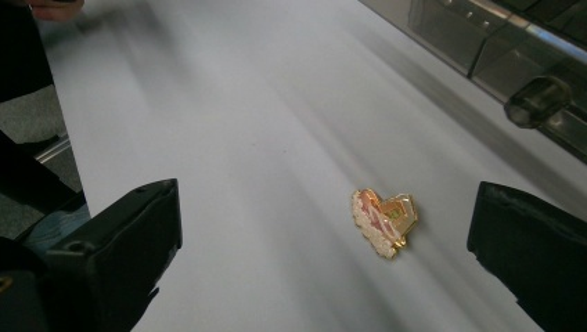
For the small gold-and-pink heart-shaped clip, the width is 28 millimeters.
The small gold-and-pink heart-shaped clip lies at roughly 152 millimeters from the camera.
